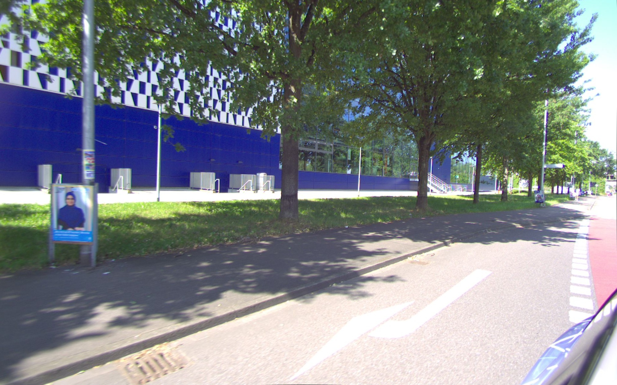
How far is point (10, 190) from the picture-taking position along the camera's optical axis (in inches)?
575

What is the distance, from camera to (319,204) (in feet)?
54.0

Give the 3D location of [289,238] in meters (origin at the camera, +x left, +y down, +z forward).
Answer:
(0.38, 1.21, 7.99)

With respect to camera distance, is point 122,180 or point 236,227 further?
point 122,180

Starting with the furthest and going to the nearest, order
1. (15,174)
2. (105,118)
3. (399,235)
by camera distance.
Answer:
(105,118) > (15,174) > (399,235)

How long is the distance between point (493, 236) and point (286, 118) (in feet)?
24.8

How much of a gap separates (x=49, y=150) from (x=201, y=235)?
14.2 meters

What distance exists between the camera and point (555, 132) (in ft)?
109

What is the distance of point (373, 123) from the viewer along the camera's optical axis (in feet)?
64.1

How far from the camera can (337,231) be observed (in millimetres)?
9525

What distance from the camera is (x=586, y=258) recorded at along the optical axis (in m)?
7.09

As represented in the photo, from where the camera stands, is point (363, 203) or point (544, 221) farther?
point (363, 203)

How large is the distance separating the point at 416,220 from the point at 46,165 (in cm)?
1647

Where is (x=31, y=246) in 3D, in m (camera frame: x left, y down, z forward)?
(5.03, 1.02, 5.88)

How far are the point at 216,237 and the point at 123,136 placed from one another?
1505 cm

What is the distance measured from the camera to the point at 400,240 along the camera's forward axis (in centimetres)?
842

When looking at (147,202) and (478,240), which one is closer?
(478,240)

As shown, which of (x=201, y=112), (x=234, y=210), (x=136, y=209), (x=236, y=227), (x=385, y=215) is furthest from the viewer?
(x=385, y=215)

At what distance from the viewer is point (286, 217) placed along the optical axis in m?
9.49

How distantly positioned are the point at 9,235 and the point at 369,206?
15318mm

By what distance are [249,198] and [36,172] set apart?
10655 mm

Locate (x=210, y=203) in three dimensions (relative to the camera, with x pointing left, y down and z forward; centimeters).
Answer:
(406, 61, 1377)

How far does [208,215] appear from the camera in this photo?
11221mm
